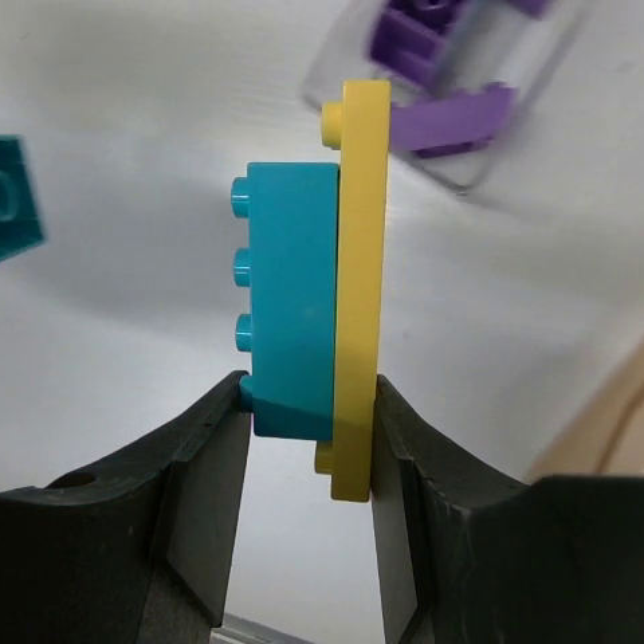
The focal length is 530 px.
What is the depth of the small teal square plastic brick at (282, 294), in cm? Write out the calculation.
Actual size ≈ 6.1 cm
Edges: (279, 436), (285, 163)
Size in pixels = sqrt((285 - 279)^2 + (436 - 163)^2) = 273 px
Distance = focal length * actual size / size in pixels = 530 * 6.1 / 273 = 11.8 cm
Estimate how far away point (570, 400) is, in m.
0.264
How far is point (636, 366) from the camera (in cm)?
25.5
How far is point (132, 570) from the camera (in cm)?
6.1
